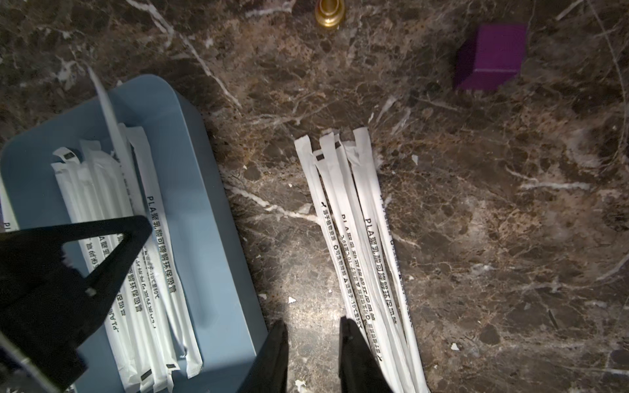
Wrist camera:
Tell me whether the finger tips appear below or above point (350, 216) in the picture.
Below.
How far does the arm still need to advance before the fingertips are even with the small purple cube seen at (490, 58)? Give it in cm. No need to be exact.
11 cm.
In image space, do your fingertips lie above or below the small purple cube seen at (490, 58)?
Below.
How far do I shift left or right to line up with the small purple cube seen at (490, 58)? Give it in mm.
Right: 119 mm.
